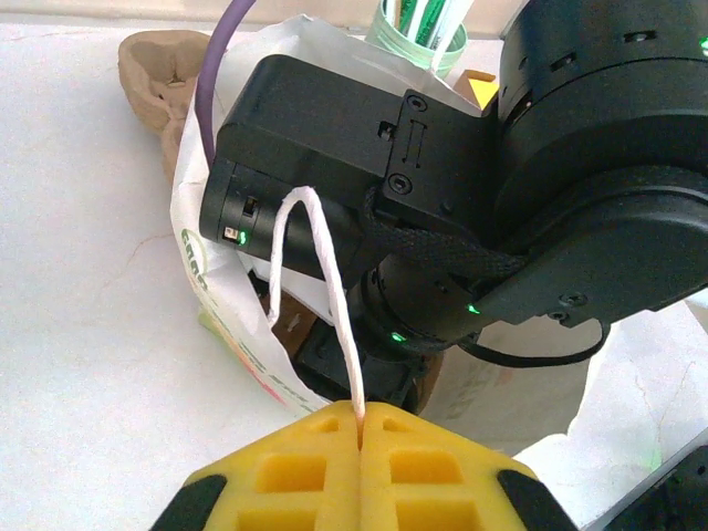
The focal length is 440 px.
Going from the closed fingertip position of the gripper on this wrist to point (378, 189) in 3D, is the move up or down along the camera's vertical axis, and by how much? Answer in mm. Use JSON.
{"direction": "up", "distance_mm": 57}

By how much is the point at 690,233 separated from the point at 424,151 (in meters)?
0.07

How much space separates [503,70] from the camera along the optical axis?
0.13m

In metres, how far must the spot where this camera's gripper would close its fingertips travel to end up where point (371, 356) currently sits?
0.14

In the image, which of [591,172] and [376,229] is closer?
[591,172]

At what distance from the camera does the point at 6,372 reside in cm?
32.6

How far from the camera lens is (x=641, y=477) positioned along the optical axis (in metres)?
0.48

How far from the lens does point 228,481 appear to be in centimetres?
6.2

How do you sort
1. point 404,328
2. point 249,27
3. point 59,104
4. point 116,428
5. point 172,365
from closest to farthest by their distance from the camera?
point 404,328, point 116,428, point 172,365, point 59,104, point 249,27

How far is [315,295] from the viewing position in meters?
0.24

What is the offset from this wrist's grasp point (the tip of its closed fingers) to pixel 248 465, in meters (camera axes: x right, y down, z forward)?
(-0.018, -0.004, -0.027)

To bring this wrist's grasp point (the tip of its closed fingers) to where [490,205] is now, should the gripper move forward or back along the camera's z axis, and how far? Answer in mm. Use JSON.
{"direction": "forward", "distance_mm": 40}

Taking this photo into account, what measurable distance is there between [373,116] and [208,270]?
3.94 inches

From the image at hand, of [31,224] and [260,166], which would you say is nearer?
[260,166]

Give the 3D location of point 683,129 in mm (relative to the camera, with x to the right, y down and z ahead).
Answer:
(63, -26, 83)

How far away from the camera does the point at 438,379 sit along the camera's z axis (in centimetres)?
31.1

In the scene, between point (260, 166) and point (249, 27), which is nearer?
point (260, 166)

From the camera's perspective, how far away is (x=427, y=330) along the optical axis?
0.19 meters

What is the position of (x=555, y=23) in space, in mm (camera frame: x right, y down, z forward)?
(52, -62, 111)

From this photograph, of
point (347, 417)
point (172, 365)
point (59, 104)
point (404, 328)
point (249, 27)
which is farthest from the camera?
point (249, 27)

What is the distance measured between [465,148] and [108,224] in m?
0.37

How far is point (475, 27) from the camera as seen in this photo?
2.684 ft

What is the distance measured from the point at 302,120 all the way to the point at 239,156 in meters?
0.02

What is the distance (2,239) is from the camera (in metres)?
0.37

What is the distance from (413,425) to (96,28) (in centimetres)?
61.3

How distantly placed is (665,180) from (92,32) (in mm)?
607

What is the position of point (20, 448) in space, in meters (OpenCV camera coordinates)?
(-0.239, 0.131, 0.308)
